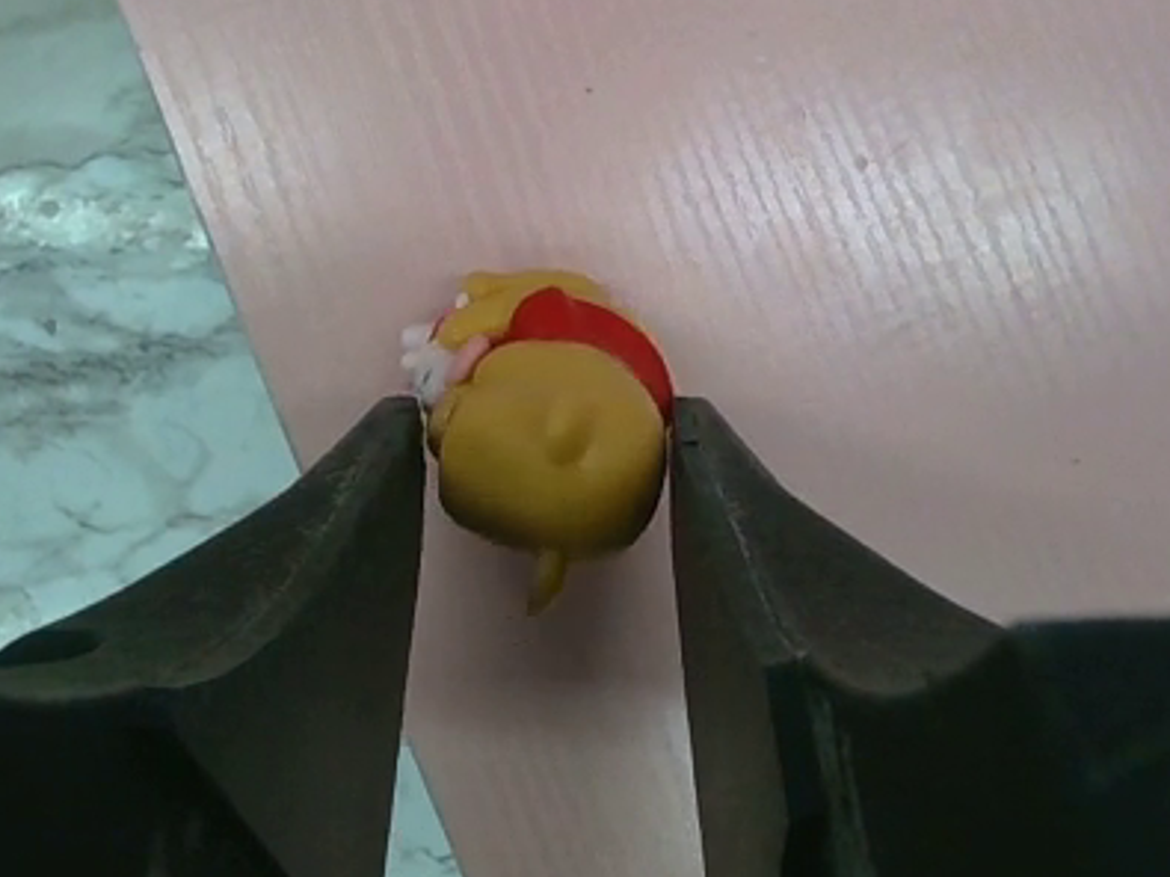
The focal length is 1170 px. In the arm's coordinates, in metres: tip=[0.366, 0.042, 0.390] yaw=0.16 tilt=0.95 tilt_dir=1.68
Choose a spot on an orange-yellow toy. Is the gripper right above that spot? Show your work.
Orange-yellow toy: pixel (543, 392)
Where the gripper would land: (547, 420)
Offset right in the picture ≈ -0.001 m
Offset up in the picture ≈ 0.004 m
Picture right, in the arm's axes = (cos(yaw), sin(yaw)) = (cos(0.16), sin(0.16)) = (0.987, 0.159)
Picture up, in the arm's axes = (-sin(yaw), cos(yaw)) = (-0.159, 0.987)
Move = offset right × picture right + offset up × picture up = -0.001 × (0.987, 0.159) + 0.004 × (-0.159, 0.987) = (-0.002, 0.004) m
New position = tip + move = (0.366, 0.042) + (-0.002, 0.004) = (0.364, 0.046) m
Distance to move = √((-0.002)² + 0.004²) = 0.004 m
Lined up (within 0.02 m)? 0.004 < 0.02, so yes
